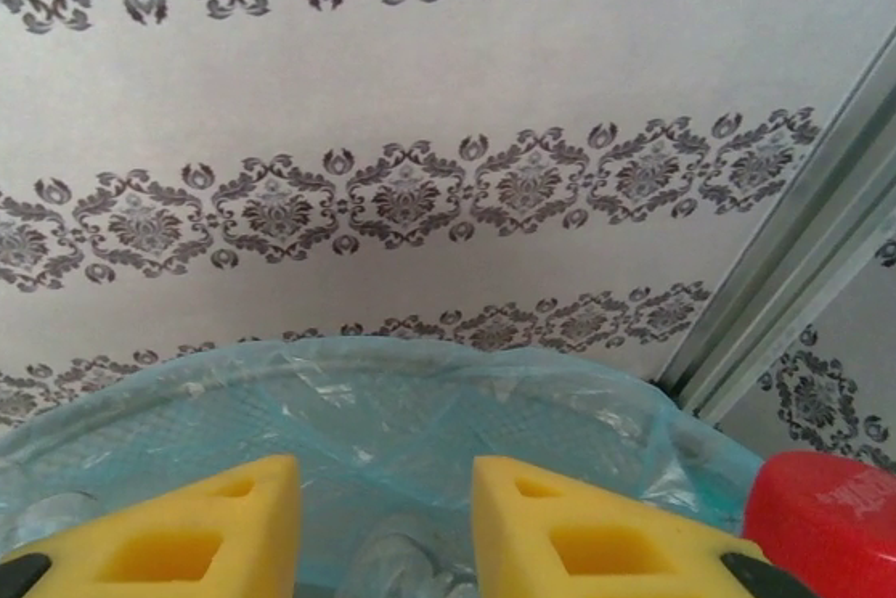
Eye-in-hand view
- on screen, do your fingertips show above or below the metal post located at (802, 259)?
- below
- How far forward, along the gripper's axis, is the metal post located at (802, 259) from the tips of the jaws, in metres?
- about 0.227 m
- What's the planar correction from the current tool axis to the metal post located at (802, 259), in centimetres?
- 22.2 cm right, 7.7 cm down
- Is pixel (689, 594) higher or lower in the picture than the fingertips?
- lower
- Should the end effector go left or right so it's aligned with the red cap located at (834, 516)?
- right
